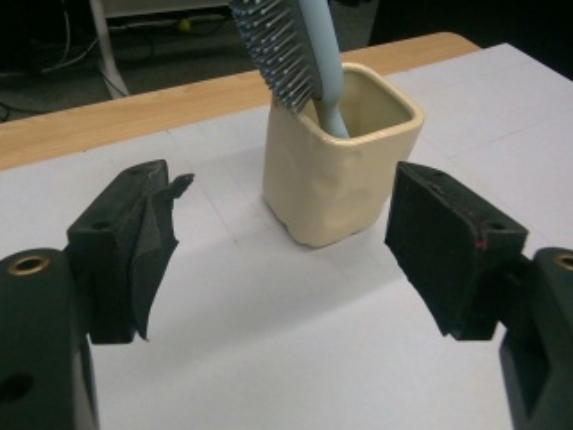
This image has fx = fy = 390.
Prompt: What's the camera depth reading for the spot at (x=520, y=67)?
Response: Estimated at 548 millimeters.

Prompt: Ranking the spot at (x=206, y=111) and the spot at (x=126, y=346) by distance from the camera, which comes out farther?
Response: Farther: the spot at (x=206, y=111)

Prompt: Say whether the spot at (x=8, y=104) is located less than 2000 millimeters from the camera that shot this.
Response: Yes

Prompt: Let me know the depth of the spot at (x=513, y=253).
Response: That's 80 millimeters.

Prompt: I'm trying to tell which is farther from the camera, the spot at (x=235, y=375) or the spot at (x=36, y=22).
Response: The spot at (x=36, y=22) is further away.

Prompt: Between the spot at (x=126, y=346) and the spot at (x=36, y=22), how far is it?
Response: They're about 1742 millimeters apart.

